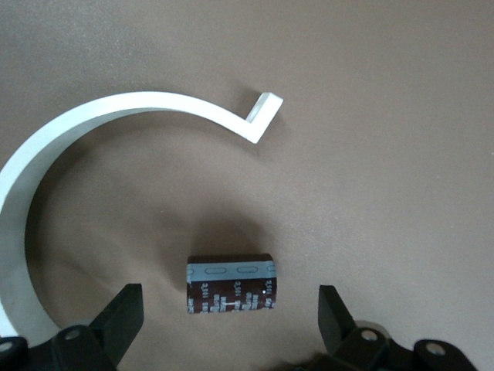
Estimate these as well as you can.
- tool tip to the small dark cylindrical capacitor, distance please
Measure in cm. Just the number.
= 2.8
